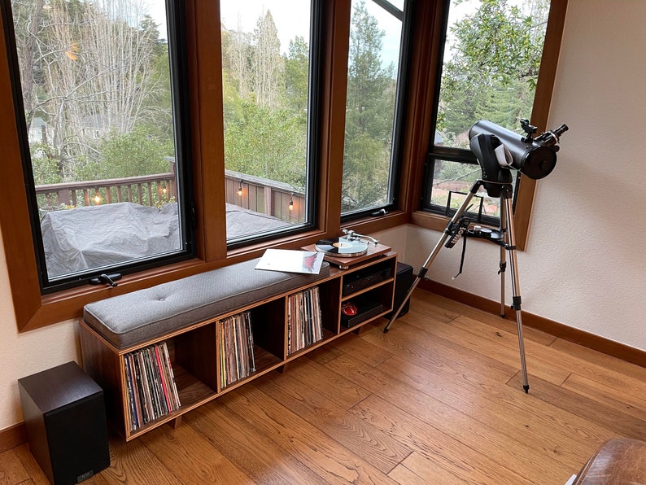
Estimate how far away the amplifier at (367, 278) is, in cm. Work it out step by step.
Endpoints: (342, 287), (391, 267)
Actual size ~ 30.0 cm
Size in pixels = sqrt((391 - 342)**2 + (287 - 267)**2) = 53 px
Focal length ~ 450 px
Depth = focal length * actual size / size in pixels = 450 * 30.0 / 53 = 254.7 cm
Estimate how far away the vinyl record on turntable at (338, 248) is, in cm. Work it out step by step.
Endpoints: (315, 244), (367, 251)
Actual size ~ 28.9 cm
Size in pixels = sqrt((367 - 315)**2 + (251 - 244)**2) = 52 px
Depth = focal length * actual size / size in pixels = 450 * 28.9 / 52 = 250.1 cm
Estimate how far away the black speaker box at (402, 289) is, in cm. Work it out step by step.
Endpoints: (406, 263), (400, 317)
Actual size ~ 34.0 cm
Size in pixels = sqrt((406 - 400)**2 + (317 - 263)**2) = 54 px
Depth = focal length * actual size / size in pixels = 450 * 34.0 / 54 = 283.3 cm
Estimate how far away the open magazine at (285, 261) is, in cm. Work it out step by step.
Endpoints: (259, 258), (322, 263)
Actual size ~ 31.6 cm
Size in pixels = sqrt((322 - 259)**2 + (263 - 258)**2) = 63 px
Depth = focal length * actual size / size in pixels = 450 * 31.6 / 63 = 225.7 cm
